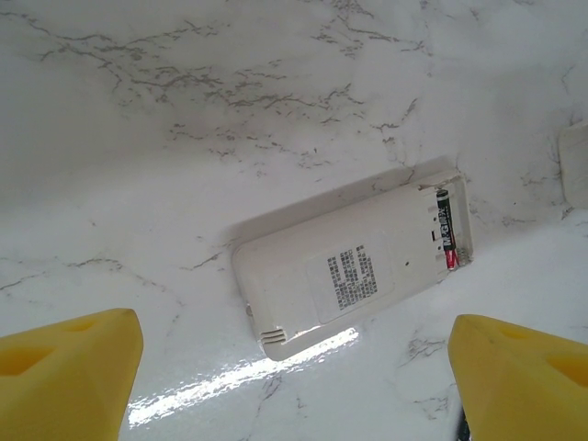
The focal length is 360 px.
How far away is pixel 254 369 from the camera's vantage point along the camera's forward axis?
0.168 metres

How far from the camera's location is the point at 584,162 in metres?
0.240

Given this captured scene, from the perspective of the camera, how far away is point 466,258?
19.8 centimetres

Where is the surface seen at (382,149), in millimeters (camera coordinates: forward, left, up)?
(179, -45, 35)

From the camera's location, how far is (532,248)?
0.763 ft

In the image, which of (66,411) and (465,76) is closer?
(66,411)

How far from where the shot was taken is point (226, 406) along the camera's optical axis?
0.541ft

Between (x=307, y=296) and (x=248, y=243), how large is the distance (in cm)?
3.4

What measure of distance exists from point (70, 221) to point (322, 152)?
0.107 metres

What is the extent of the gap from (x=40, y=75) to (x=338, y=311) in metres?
0.146

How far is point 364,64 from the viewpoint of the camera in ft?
0.556

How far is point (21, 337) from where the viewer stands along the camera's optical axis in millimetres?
74

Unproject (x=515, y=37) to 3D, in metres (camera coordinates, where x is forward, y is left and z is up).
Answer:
(0.204, -0.128, 0.104)

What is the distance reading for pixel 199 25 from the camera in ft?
0.459

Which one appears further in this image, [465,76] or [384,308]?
[465,76]

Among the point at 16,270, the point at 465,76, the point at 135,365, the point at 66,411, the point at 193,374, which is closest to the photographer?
the point at 66,411

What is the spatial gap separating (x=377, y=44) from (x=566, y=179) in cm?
16.5

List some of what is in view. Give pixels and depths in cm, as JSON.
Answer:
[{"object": "white remote control", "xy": [354, 271], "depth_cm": 16.1}]
